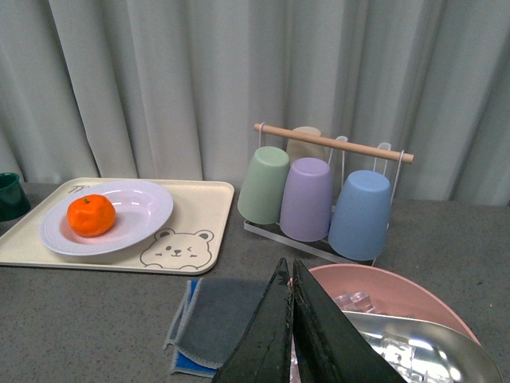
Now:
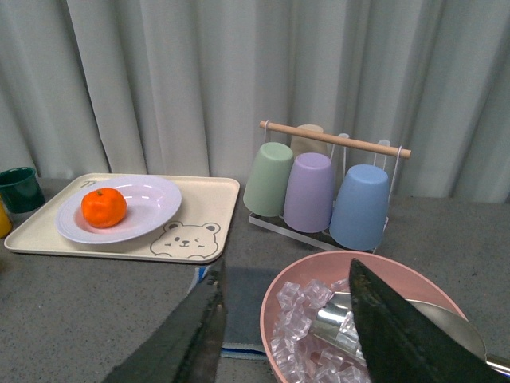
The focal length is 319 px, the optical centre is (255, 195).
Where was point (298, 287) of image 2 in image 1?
hidden
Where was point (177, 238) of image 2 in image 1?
[168, 248]
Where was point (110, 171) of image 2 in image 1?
[99, 175]
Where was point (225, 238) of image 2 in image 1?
[218, 247]
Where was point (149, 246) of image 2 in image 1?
[139, 257]
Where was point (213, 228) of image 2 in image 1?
[207, 236]
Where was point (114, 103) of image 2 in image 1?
[101, 105]
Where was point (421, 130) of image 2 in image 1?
[422, 131]
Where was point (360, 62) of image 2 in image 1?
[358, 61]
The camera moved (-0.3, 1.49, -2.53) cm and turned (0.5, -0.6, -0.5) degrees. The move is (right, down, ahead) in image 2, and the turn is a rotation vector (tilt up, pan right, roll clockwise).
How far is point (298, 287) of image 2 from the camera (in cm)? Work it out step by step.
Match in image 1: hidden, so can't triangulate
Depth by eye ≈ 35.8 cm
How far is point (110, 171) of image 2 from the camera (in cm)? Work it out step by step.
Match in image 1: (99, 175)
Lens distortion: small
Without the rotation = (99, 175) rotated by (-0.5, 0.6, 0.5) degrees = (103, 177)
Shift in x = 103 - 110 = -7 px, too small to triangulate
Depth by eye ≈ 74.9 cm
